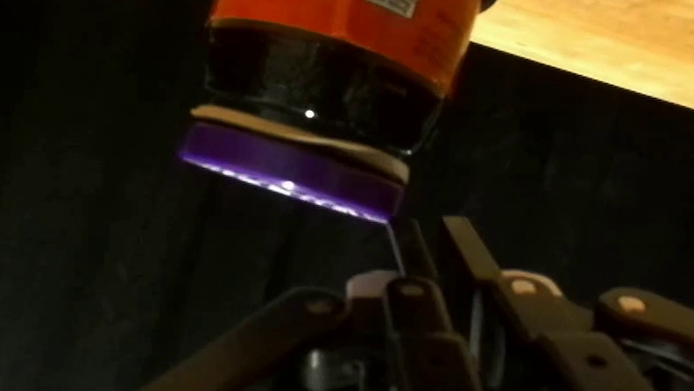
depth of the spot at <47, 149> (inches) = 27.7
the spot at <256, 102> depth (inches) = 6.1
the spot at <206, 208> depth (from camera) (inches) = 28.2
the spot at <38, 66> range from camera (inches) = 27.5
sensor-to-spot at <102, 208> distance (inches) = 28.0
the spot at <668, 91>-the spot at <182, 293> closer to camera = spot at <668, 91>
